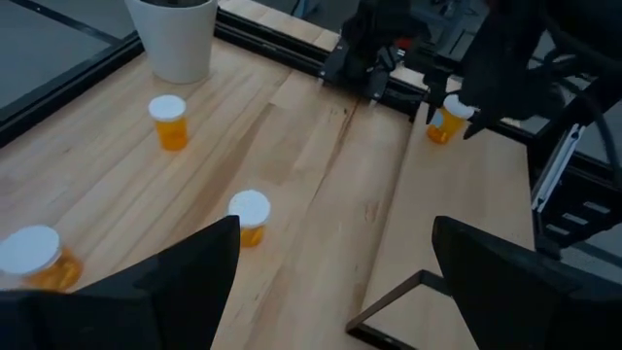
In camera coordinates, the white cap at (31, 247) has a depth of 278 mm.
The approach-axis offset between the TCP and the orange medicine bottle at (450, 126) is 386 mm.
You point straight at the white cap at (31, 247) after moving 262 mm left and 98 mm down.
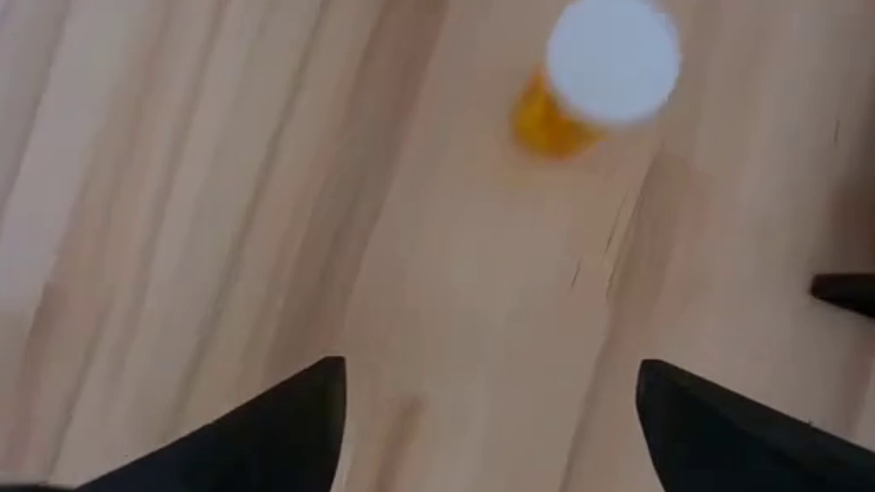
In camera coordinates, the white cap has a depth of 181 mm.
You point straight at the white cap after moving 43 mm right and 72 mm up.
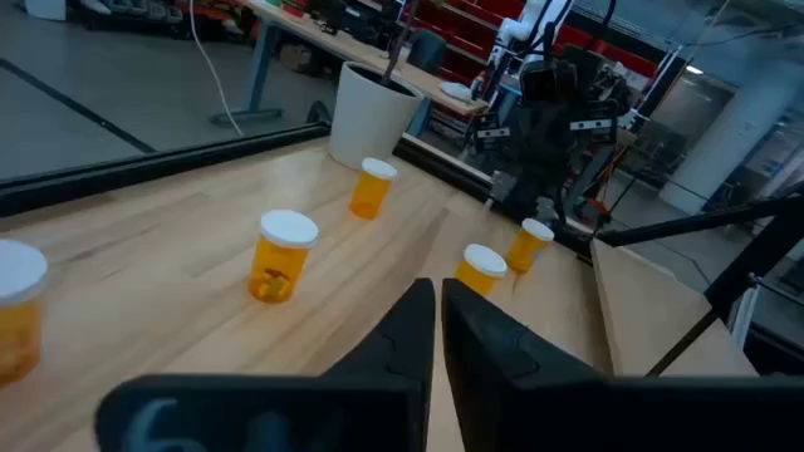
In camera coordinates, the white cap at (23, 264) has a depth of 200 mm.
